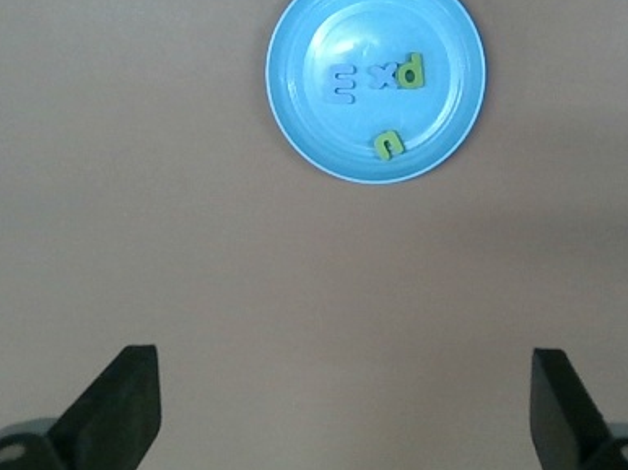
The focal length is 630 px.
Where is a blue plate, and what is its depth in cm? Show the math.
Location: (376, 52)
Edge pixels: (266, 73), (484, 73)
Size in pixels = 484 - 266 = 218 px
True size ≈ 19.9 cm
Distance = focal length · true size / size in pixels = 630 · 19.9 / 218 = 57.5 cm
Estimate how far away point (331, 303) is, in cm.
62.8
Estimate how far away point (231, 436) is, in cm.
64.9
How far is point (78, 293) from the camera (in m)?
0.630
